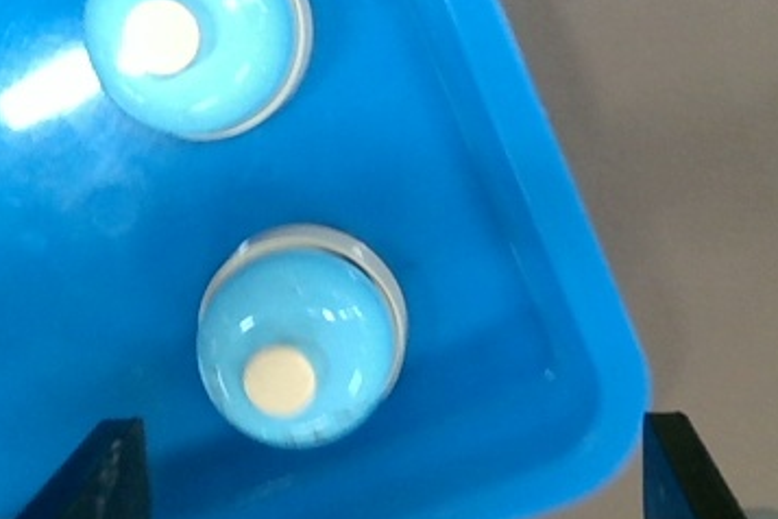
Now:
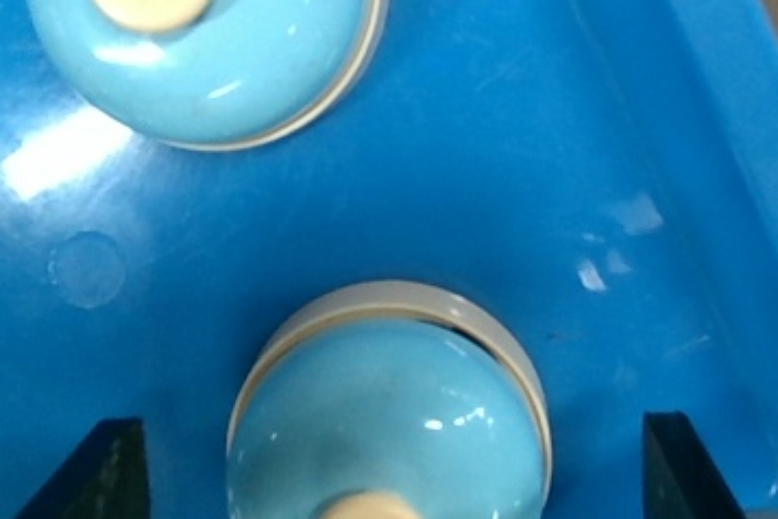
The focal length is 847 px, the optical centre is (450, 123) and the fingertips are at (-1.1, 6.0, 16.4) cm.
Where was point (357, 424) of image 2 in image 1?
[276, 309]
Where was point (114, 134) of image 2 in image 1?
[132, 122]
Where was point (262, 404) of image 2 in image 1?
[220, 295]
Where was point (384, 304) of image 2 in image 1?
[299, 238]
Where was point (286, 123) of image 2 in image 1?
[242, 123]
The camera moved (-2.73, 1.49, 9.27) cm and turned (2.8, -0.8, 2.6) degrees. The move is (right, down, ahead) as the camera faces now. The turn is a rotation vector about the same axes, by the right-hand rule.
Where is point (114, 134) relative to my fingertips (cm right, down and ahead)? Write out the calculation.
Match in image 1: (132, 122)
Lens distortion: small
With the camera's turn undone = (132, 122) rotated by (-2.8, 0.8, -2.6) degrees = (146, 177)
Parallax in y = 177 − 134 = 43 px
Pixels from centre = 177 − 123 = 54 px
Depth = (focal length × move down − pixels from centre × move ahead) / parallax = (847 × 1.49 − 54 × 9.27) / 43 = (1262.03 − 500.58) / 43 = 761.45 / 43 = 17.7 cm
Right of the camera = (x − centre x) × depth / focal length = (114 − 450) × 17.7 / 847 = -7.0 cm
Down from the camera = (y − centre y) × depth / focal length = (134 − 123) × 17.7 / 847 = 0.2 cm
From the fingertips = (right, down, depth) − fingertips = (-7.0, 0.2, 17.7) − (-1.1, 6.0, 16.4) = (-5.9, -5.8, 1.3) cm
Between the fingers? no
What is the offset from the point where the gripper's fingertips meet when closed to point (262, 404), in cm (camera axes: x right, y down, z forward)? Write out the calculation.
Match in image 1: (220, 295)
Lens distortion: small
With the camera's turn undone = (220, 295) rotated by (-2.8, 0.8, -2.6) degrees = (239, 348)
Parallax in y = 348 − 404 = -56 px
Pixels from centre = 348 − 123 = 225 px
Depth = (focal length × move down − pixels from centre × move ahead) / parallax = (847 × 1.49 − 225 × 9.27) / (-56) = (1262.03 − 2085.75) / (-56) = -823.72 / (-56) = 14.7 cm
Right of the camera = (x − centre x) × depth / focal length = (262 − 450) × 14.7 / 847 = -3.3 cm
Down from the camera = (y − centre y) × depth / focal length = (404 − 123) × 14.7 / 847 = 4.9 cm
From the fingertips = (right, down, depth) − fingertips = (-3.3, 4.9, 14.7) − (-1.1, 6.0, 16.4) = (-2.2, -1.1, -1.7) cm
Between the fingers? maybe
